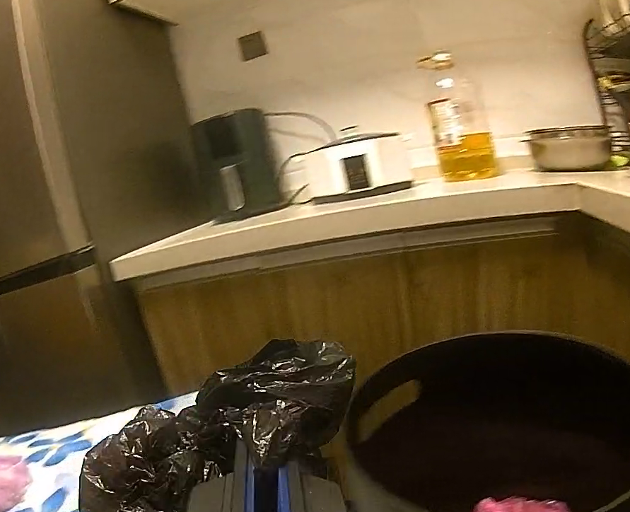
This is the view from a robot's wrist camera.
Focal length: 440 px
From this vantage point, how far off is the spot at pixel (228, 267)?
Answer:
Estimated at 34.5 in.
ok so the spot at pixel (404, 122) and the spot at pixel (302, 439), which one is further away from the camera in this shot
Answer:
I think the spot at pixel (404, 122).
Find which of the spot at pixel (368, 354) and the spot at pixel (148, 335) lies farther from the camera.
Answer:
The spot at pixel (148, 335), it's more distant.
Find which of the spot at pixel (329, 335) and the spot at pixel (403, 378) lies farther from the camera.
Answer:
The spot at pixel (329, 335) is deeper.
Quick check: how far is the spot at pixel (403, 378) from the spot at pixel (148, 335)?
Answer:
The distance is about 31.8 in.
